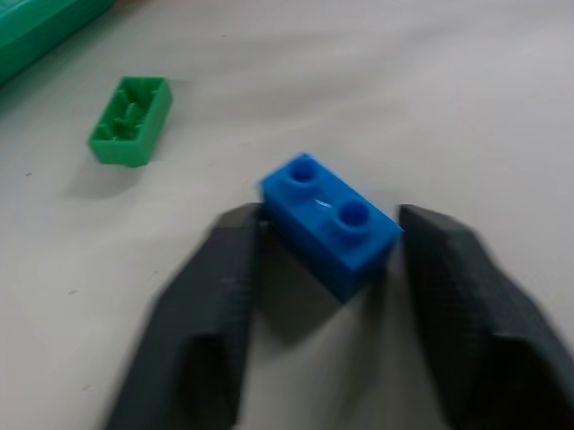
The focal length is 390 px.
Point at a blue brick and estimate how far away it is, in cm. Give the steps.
Position in the image: (330, 231)
Endpoints: (295, 249), (354, 190)
Size in pixels = sqrt((354 - 295)**2 + (249 - 190)**2) = 83 px
Actual size ~ 2.1 cm
Depth = focal length * actual size / size in pixels = 390 * 2.1 / 83 = 9.9 cm
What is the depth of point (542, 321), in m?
0.068
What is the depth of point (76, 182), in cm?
13.1
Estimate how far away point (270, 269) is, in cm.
10.1
